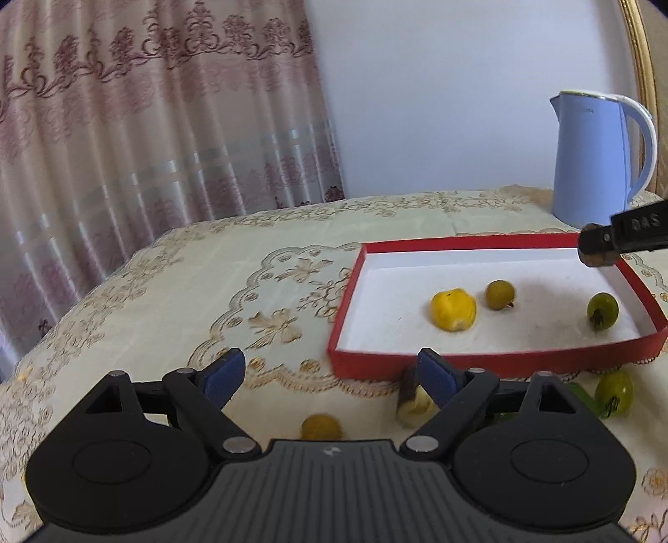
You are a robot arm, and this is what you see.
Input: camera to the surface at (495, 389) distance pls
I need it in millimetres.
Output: 83 mm
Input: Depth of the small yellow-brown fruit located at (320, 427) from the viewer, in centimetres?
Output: 18.7 cm
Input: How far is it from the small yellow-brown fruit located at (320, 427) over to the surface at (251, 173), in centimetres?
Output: 99.8 cm
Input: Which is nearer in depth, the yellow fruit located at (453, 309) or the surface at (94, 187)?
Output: the yellow fruit located at (453, 309)
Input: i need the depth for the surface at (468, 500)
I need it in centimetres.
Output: 4.2 cm
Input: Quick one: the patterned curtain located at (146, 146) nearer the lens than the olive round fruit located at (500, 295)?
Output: nope
